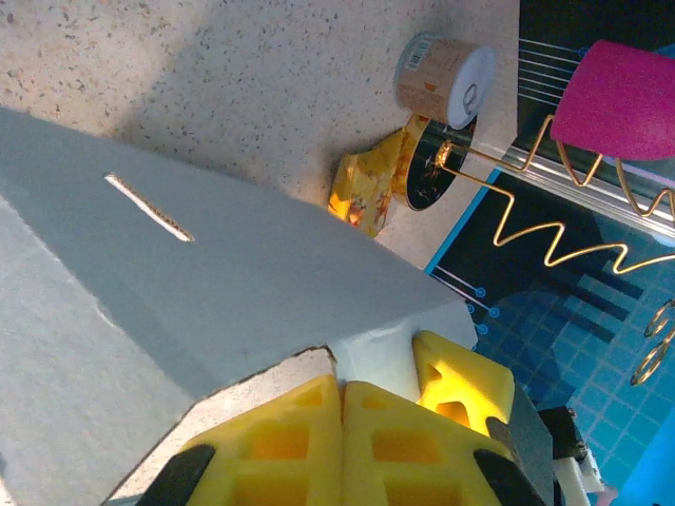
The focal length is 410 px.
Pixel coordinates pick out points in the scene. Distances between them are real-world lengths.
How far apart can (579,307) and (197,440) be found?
2.473 feet

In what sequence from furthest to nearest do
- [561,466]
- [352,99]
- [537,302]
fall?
1. [537,302]
2. [352,99]
3. [561,466]

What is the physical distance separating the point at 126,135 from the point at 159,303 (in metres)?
0.173

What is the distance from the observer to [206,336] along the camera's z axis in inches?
3.51

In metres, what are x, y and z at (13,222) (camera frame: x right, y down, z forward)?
(-0.087, -0.008, 0.109)

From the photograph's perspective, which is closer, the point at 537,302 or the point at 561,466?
the point at 561,466

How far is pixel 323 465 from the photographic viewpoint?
0.190ft

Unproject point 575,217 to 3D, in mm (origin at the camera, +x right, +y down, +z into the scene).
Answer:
(428, -63, 733)

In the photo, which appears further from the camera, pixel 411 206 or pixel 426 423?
pixel 411 206

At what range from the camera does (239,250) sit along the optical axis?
0.147 m

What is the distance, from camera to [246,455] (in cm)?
6.3

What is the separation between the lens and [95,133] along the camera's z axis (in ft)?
0.713

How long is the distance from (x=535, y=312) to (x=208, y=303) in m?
0.714

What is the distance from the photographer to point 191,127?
10.13 inches

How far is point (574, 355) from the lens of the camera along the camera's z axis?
66.2 cm

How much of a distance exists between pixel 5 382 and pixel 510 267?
2.490ft

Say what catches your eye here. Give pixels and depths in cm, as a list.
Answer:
- golden-yellow snack packet [367, 190]: 38.4 cm
- small tin [443, 76]: 35.8 cm

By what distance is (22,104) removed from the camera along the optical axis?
0.617 feet
